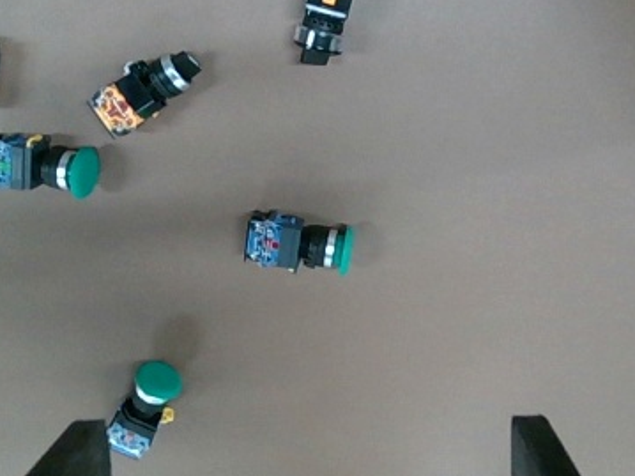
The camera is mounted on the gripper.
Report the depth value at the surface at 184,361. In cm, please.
The camera is 58 cm from the surface at 184,361.
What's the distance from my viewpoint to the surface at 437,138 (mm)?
501 mm from the camera.
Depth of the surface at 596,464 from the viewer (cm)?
60 cm.
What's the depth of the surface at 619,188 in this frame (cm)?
Somewhere near 51 cm.
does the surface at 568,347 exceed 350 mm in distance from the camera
Yes
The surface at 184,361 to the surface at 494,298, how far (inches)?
It comes to 10 in.
